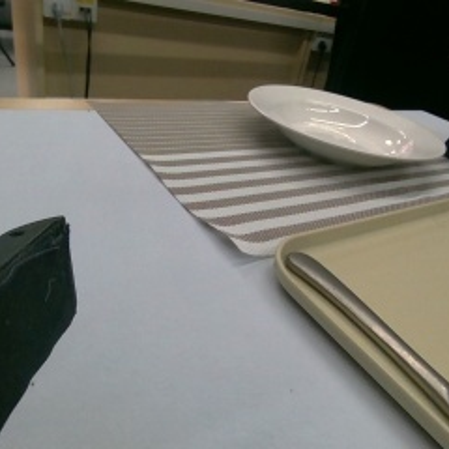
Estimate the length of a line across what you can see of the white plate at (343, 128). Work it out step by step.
Actual size ≈ 19.3 cm
Opposite edges: (249, 103), (440, 157)
Size in pixels = √((440 - 249)² + (157 - 103)²) = 198 px
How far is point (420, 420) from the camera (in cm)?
16.0
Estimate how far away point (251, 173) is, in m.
0.354
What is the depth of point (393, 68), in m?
1.400
